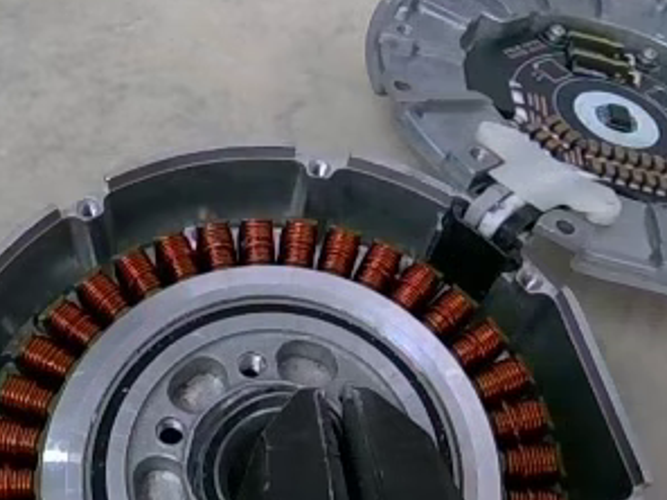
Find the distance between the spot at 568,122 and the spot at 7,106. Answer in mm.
102 millimetres
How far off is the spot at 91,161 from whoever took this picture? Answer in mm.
159 millimetres
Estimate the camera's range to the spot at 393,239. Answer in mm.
138 millimetres
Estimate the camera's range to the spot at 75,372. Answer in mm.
112 millimetres
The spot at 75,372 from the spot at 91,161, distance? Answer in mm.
58 millimetres
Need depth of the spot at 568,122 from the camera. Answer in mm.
159 millimetres
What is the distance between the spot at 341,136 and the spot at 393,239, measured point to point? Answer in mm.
38 millimetres
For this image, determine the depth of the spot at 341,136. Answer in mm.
170 millimetres
